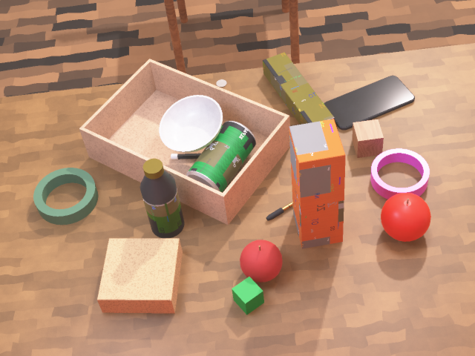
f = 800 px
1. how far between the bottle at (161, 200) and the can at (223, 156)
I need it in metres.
0.15m
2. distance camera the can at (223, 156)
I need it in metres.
1.31m
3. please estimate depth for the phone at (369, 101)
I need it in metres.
1.45m
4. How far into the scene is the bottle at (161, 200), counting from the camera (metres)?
1.23m
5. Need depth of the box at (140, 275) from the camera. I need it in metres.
1.21m
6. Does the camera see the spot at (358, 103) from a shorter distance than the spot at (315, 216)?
no
